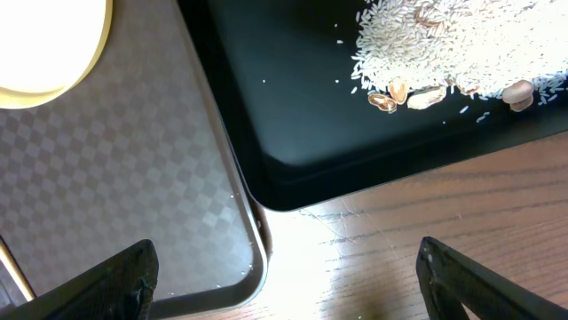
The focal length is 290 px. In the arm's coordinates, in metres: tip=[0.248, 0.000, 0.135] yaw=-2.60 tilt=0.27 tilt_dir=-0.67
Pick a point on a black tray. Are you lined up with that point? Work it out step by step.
Black tray: pixel (322, 147)
Spot straight below the gripper: (300, 171)
Error right in the image ≈ 0.018 m
Error up in the image ≈ 0.021 m
Image right, in the arm's axes = (cos(yaw), sin(yaw)) = (cos(-2.60), sin(-2.60)) = (-0.857, -0.516)
Image up, in the arm's axes = (-sin(yaw), cos(yaw)) = (0.516, -0.857)
Move = error right * image right + error up * image up = 0.018 * (-0.857, -0.516) + 0.021 * (0.516, -0.857) = (-0.005, -0.027) m
Target = tip + move = (0.248, 0.000) + (-0.005, -0.027) = (0.243, -0.027) m
Distance to move = sqrt((-0.005)^2 + (-0.027)^2) = 0.027 m
Lined up (within 0.02 m)? 0.027 >= 0.02, so no
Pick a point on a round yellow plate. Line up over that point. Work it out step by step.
Round yellow plate: pixel (54, 30)
Spot straight below the gripper: (300, 171)
Error right in the image ≈ -0.202 m
Error up in the image ≈ 0.113 m
Image right, in the arm's axes = (cos(yaw), sin(yaw)) = (cos(-2.60), sin(-2.60)) = (-0.857, -0.516)
Image up, in the arm's axes = (-sin(yaw), cos(yaw)) = (0.516, -0.857)
Move = error right * image right + error up * image up = -0.202 * (-0.857, -0.516) + 0.113 * (0.516, -0.857) = (0.231, 0.007) m
Target = tip + move = (0.248, 0.000) + (0.231, 0.007) = (0.479, 0.007) m
Distance to move = sqrt(0.231^2 + 0.007^2) = 0.231 m
Lined up before moving (within 0.02 m)? 0.231 >= 0.02, so no
